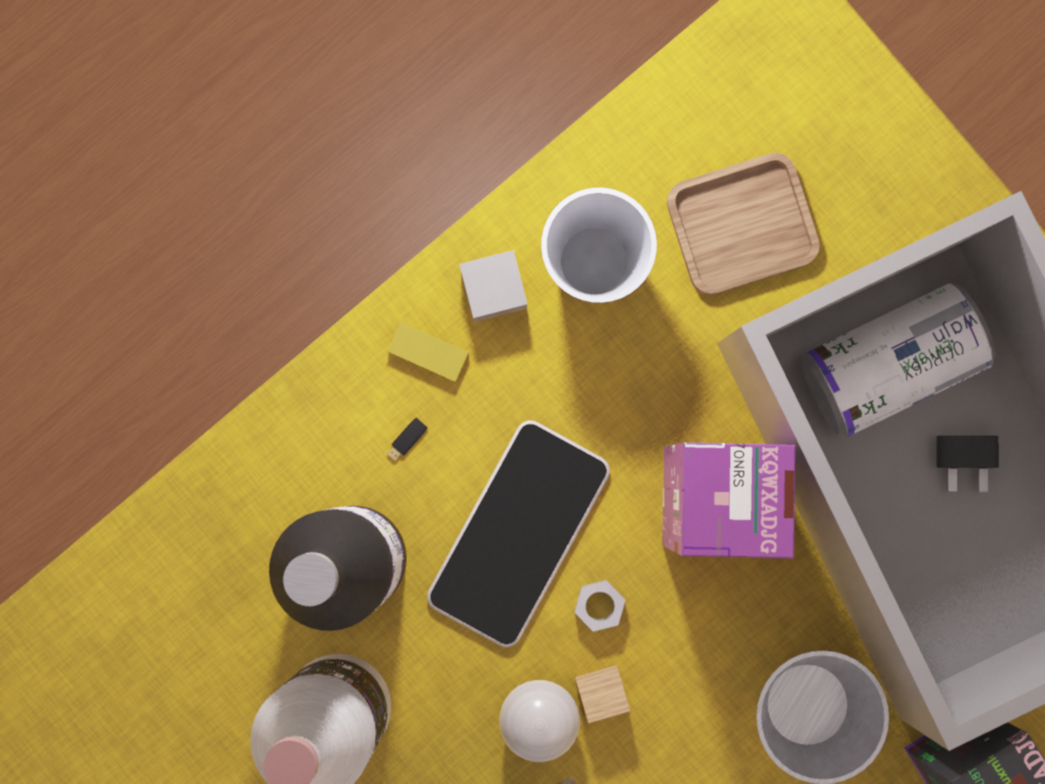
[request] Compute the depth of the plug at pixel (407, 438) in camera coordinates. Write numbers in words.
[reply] Five feet
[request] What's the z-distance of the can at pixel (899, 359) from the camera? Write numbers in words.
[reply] Five feet
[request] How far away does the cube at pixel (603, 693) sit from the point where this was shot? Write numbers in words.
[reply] Five feet
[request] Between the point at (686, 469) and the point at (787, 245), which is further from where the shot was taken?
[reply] The point at (787, 245)
